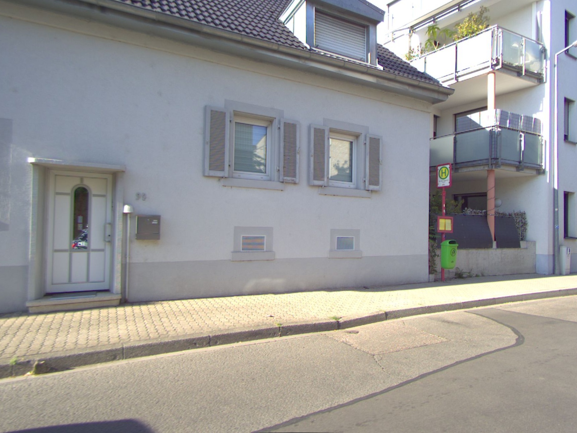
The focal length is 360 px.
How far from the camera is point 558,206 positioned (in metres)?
12.0

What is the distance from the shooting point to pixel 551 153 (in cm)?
1157

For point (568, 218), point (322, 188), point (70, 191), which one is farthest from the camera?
point (568, 218)

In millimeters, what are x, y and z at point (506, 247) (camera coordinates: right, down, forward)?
(6997, 946, 11200)

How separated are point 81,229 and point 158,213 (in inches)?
48.2

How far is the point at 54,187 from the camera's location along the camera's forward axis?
587cm

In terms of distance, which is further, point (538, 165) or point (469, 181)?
point (469, 181)

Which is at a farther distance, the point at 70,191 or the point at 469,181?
the point at 469,181

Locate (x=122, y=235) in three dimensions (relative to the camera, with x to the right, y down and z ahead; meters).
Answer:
(-2.80, 0.30, 6.06)

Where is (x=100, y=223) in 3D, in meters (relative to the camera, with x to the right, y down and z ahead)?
(-3.21, 0.12, 6.16)

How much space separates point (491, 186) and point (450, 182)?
5.15 ft

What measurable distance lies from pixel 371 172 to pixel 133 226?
206 inches

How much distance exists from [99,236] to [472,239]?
32.1 ft

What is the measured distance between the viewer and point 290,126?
7.35m

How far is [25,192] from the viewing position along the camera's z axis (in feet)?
17.9

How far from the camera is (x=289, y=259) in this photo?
7.43 meters

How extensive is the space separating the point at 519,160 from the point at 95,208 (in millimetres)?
11761

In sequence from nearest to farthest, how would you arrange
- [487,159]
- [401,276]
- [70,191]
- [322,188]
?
[70,191]
[322,188]
[401,276]
[487,159]

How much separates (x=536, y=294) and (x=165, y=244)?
7.67m

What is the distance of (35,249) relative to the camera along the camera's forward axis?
565 centimetres

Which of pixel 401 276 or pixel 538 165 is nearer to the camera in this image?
pixel 401 276

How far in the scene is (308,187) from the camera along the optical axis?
7.60 metres

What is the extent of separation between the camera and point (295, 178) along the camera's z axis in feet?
24.6
